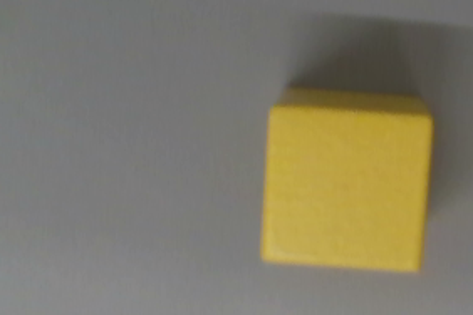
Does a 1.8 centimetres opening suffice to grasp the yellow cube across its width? no
